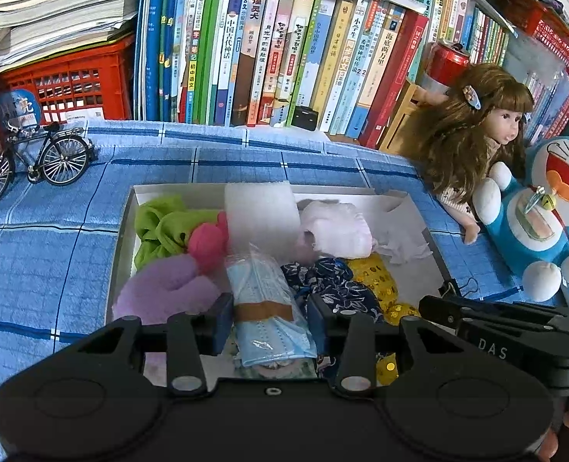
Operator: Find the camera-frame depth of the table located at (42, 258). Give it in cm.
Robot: Depth: 19.8 cm.
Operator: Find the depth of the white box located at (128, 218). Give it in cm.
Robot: Depth: 22.4 cm.
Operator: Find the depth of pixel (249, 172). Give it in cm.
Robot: Depth: 33.2 cm.
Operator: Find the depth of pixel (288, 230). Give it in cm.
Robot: Depth: 21.8 cm.
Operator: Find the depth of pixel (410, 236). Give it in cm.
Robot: Depth: 28.8 cm.
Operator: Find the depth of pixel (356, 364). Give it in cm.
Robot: Depth: 6.8 cm.
